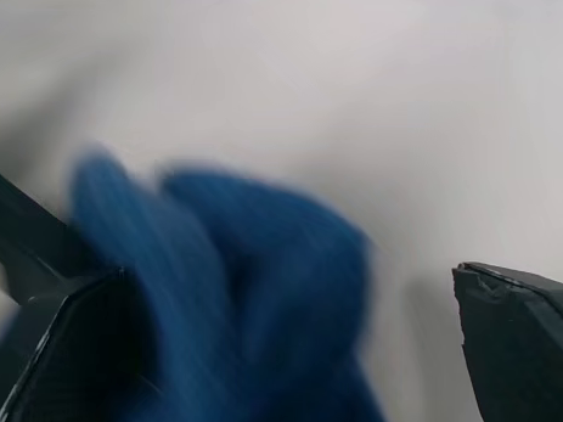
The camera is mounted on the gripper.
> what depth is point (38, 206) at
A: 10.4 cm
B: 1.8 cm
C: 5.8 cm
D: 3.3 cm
A: 10.4 cm
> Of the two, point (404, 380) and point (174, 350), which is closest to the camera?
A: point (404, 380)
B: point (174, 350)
B: point (174, 350)
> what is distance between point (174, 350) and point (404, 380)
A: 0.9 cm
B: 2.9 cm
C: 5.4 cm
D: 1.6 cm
C: 5.4 cm
